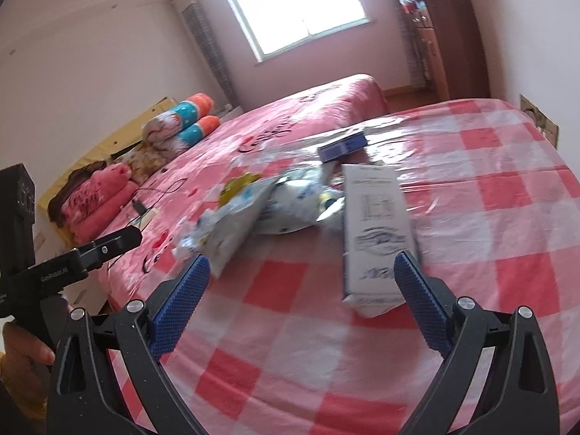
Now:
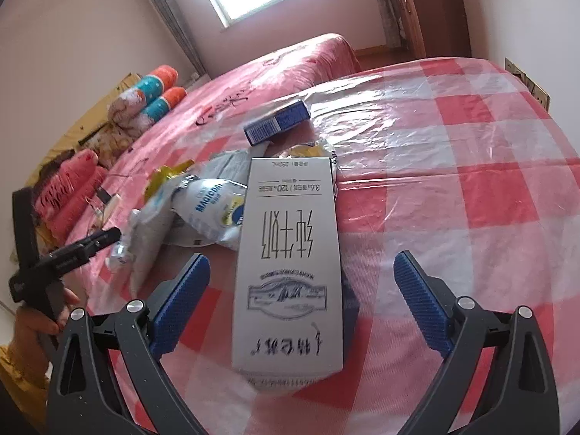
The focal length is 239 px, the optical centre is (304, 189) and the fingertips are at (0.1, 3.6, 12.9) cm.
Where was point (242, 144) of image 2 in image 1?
[308, 164]
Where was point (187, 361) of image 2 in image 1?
[275, 322]
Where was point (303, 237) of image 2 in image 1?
[388, 208]
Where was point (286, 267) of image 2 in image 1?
[380, 225]
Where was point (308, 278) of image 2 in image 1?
[394, 231]
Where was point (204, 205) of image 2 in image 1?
[303, 195]
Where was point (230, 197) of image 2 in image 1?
[319, 194]
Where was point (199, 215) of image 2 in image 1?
[301, 202]
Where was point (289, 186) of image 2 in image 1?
[374, 181]
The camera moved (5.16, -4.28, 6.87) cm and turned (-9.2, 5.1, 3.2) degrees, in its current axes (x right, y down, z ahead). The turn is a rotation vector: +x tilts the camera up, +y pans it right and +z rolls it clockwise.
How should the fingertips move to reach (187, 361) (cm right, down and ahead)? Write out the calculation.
Match in image 1: (275, 322)
Lens distortion: too large to triangulate
Depth ≈ 12.8 cm
Right of the camera ≈ -8.8 cm
Down from the camera ≈ 12.9 cm
From the fingertips = (right, down, depth) - fingertips = (-8.8, 12.9, 12.8) - (0.1, 3.6, 12.9) = (-8.9, 9.3, -0.1) cm
If I closed now, would that point be between the fingertips? no
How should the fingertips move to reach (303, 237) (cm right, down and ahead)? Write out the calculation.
Match in image 1: (388, 208)
Lens distortion: small
With the camera's turn undone = (388, 208) rotated by (9.2, -5.1, -3.2) degrees = (365, 166)
Parallax in y = 166 - 237 = -71 px
Pixels from centre = 166 - 189 = -23 px
Depth = (focal length × move down - pixels from centre × move ahead) / parallax = (239 × (-4.28) - (-23) × 6.87) / (-71) = (-1022.92 - (-158.01)) / (-71) = -864.91 / (-71) = 12.2 cm
Right of the camera = (x - centre x) × depth / focal length = (303 - 304) × 12.2 / 239 = -0.1 cm
Down from the camera = (y - centre y) × depth / focal length = (237 - 189) × 12.2 / 239 = 2.5 cm
From the fingertips = (right, down, depth) - fingertips = (-0.1, 2.5, 12.2) - (0.1, 3.6, 12.9) = (-0.2, -1.1, -0.7) cm
If I closed now, would that point be between the fingertips? maybe
